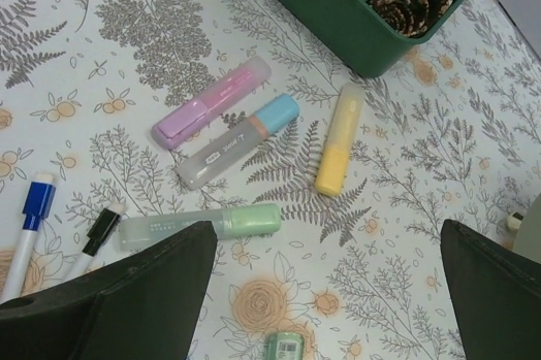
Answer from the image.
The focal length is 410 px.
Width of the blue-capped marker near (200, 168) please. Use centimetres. 2.3
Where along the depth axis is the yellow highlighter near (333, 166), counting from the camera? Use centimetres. 35.8
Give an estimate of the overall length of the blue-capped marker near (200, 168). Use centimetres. 11.7
